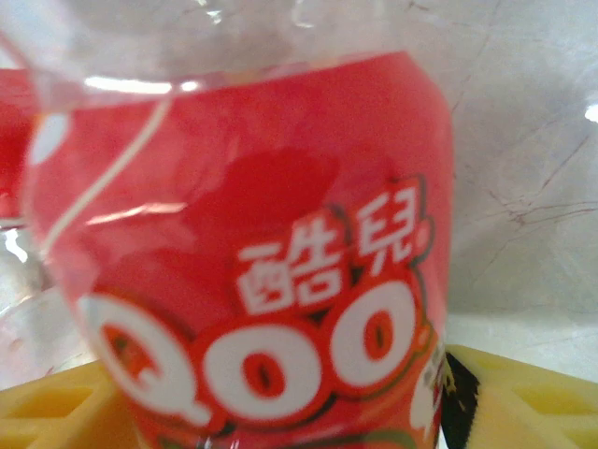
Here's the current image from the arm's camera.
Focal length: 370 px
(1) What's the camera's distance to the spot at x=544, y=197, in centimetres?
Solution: Around 8 centimetres.
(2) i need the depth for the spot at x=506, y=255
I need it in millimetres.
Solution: Around 88 millimetres.
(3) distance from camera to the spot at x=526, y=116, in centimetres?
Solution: Around 7 centimetres.
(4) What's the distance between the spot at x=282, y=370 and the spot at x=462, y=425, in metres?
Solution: Around 0.05 metres.
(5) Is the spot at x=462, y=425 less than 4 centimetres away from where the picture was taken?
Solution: No.
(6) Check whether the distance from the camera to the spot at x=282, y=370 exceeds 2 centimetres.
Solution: Yes.
